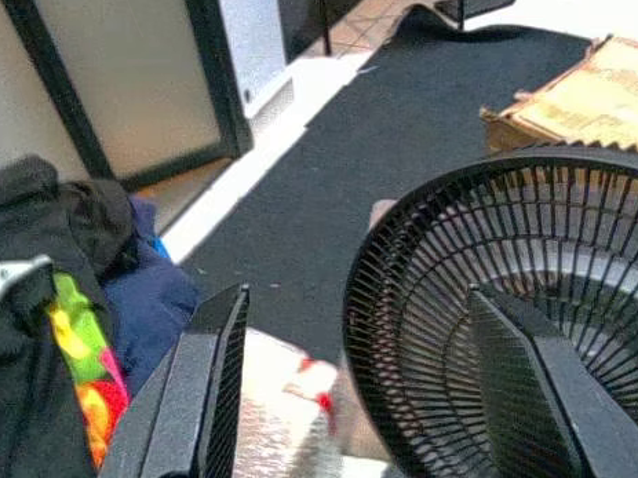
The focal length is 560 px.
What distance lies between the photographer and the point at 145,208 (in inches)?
17.74

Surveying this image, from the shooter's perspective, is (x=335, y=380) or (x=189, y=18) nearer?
(x=335, y=380)

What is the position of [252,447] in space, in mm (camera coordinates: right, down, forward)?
(-74, 232, 623)

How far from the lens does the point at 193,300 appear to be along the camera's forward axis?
0.404 m

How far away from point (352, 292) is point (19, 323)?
0.765ft

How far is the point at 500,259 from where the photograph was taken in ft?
1.169

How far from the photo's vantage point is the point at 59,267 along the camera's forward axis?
0.385 m

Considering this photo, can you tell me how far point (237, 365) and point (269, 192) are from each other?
112.7 centimetres

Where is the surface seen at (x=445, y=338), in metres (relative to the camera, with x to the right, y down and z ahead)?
(0.090, 0.071, 0.403)

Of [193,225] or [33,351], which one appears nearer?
[33,351]

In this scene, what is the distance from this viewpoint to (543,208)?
32.6 centimetres

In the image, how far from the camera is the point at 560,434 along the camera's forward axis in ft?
0.242

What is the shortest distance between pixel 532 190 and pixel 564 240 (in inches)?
1.36

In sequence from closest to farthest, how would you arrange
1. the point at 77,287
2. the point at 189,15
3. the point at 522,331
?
1. the point at 522,331
2. the point at 77,287
3. the point at 189,15

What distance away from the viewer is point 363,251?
41.3 centimetres

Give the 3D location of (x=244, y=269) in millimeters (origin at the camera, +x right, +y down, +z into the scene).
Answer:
(-144, 60, 1075)

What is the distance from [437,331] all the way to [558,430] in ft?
1.116

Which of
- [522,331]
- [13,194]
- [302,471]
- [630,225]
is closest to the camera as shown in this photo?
[522,331]

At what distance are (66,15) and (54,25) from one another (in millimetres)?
27

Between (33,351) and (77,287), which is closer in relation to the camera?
(33,351)

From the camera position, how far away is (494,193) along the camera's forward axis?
13.43 inches

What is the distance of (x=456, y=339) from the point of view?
39.7cm

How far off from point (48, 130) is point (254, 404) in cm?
67.2
